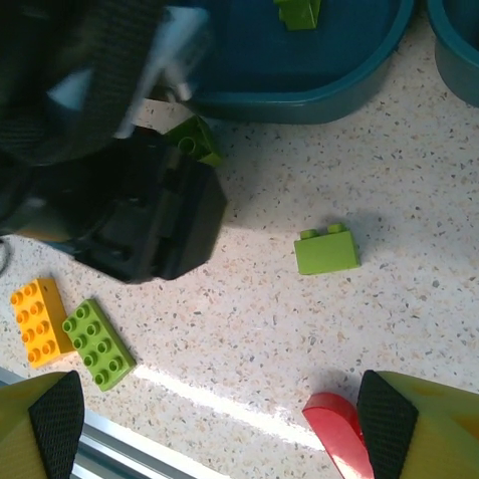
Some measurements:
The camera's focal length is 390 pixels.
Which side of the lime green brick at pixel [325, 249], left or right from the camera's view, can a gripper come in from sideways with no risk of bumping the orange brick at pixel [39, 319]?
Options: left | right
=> right
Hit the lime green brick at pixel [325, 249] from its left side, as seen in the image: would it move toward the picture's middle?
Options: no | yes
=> no
